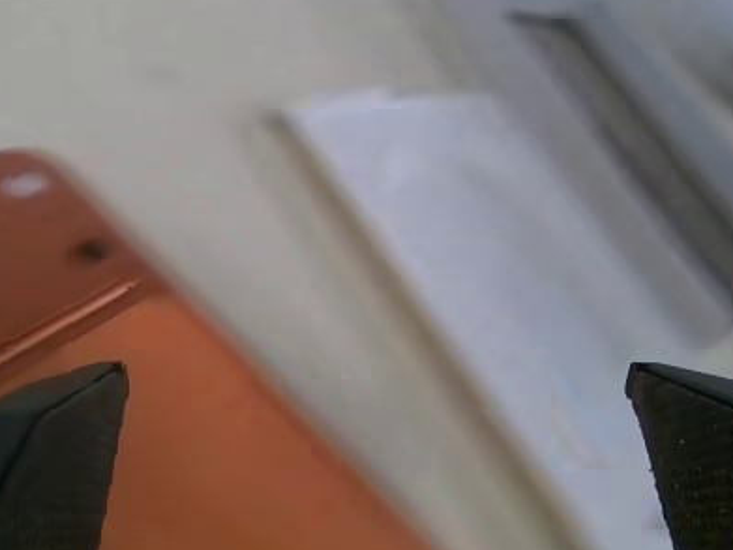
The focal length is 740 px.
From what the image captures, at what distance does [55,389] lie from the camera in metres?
0.08

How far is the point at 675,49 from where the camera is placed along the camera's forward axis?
42.6 cm

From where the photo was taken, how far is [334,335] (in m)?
0.19

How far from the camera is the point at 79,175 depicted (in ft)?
0.58

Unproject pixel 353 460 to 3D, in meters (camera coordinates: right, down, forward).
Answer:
(-0.003, 0.042, 0.166)

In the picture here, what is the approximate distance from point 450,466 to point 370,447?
0.02m

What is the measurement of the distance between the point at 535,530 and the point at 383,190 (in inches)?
4.24

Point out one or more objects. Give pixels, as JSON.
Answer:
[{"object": "phone", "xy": [113, 528]}]

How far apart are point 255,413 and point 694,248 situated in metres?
0.22

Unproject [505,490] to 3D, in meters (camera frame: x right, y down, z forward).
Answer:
(0.034, 0.053, 0.181)

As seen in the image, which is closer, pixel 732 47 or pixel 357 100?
pixel 357 100

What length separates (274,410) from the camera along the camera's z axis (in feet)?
0.50

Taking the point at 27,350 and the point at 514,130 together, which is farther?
the point at 514,130

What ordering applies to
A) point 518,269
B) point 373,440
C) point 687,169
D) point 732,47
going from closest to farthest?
point 373,440
point 518,269
point 687,169
point 732,47

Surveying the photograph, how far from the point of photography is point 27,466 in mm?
67

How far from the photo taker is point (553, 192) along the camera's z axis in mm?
276

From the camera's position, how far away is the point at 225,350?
15.6 centimetres

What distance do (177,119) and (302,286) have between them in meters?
0.06
